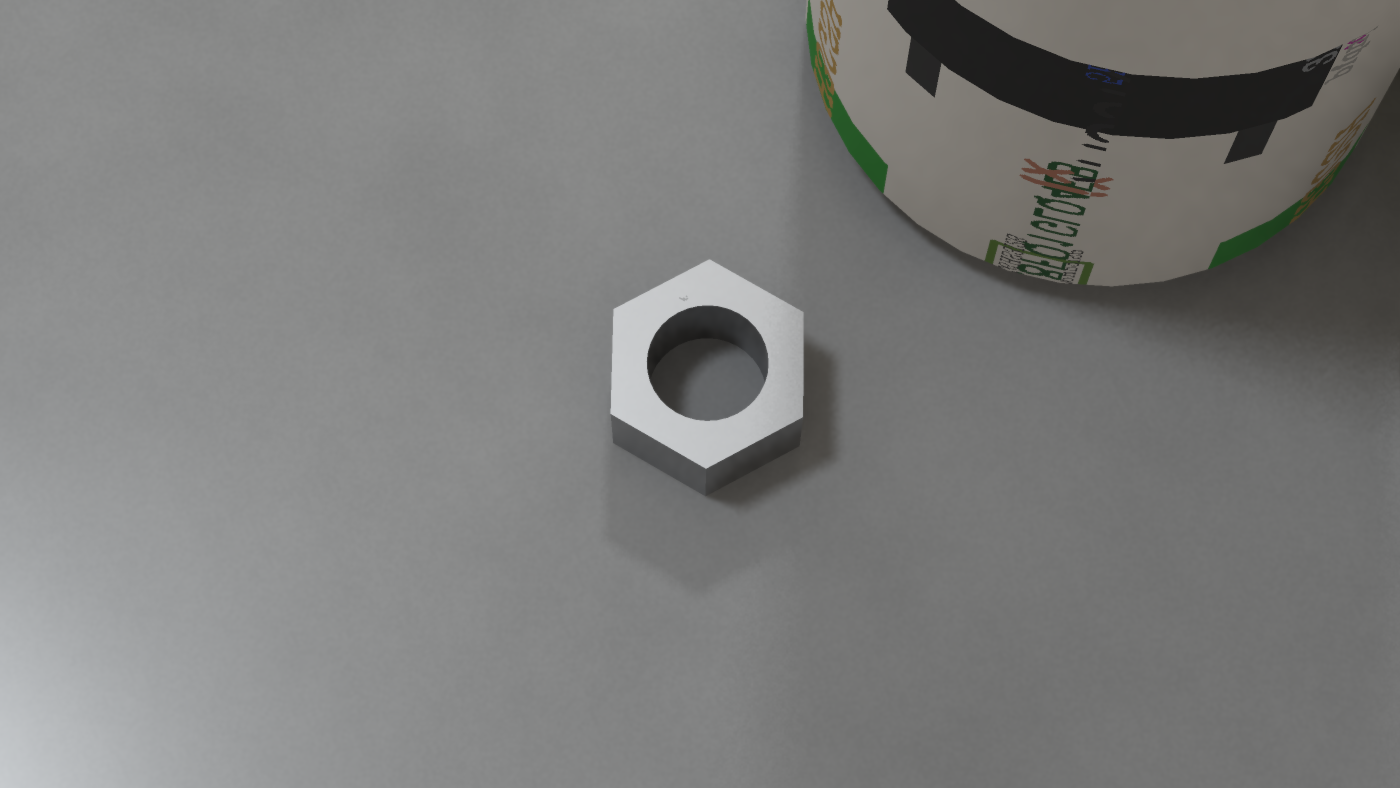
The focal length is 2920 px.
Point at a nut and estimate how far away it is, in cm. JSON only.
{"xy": [712, 316], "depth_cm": 39.8}
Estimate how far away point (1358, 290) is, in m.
0.41
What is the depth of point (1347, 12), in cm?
32.8
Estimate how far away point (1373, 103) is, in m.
0.38
